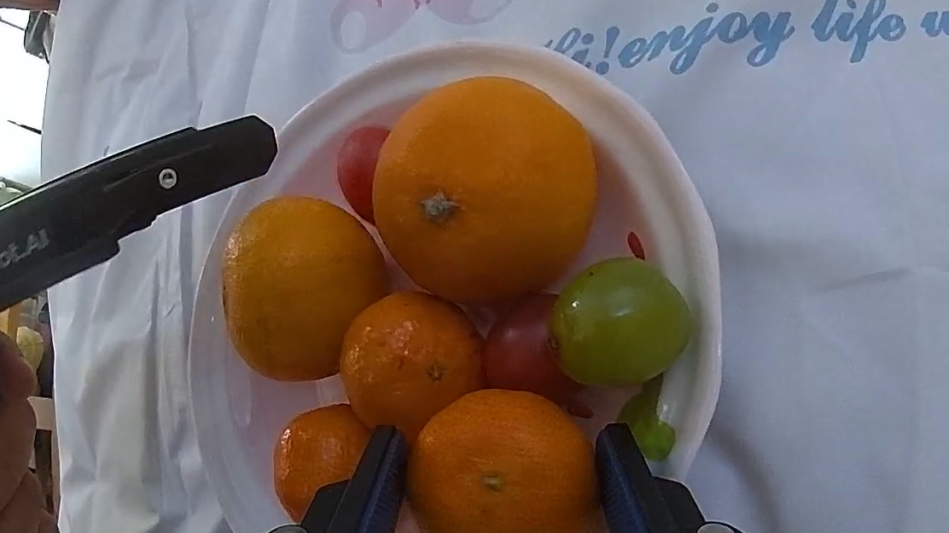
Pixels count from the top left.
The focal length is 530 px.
### Suppose a life-size photo of the green fruit at x=621, y=321 is scaled to the real-world size of the orange at x=484, y=182. Does it get enlarged?
yes

### Someone faces the lens and wants the small red tomato at x=360, y=147. Starting from the green fruit at x=621, y=321, which way should they reach, their left or right?
right

### Would a left-to-right scan of this photo reach the small red tomato at x=360, y=147 before the green fruit at x=621, y=321?
yes

### Scanning this photo from top to bottom, which of the orange at x=484, y=182 or the green fruit at x=621, y=321 do you reach last?
the green fruit

### If the orange at x=484, y=182 were tagged 'large' and the green fruit at x=621, y=321 tagged 'small', would the tags be wrong?
no

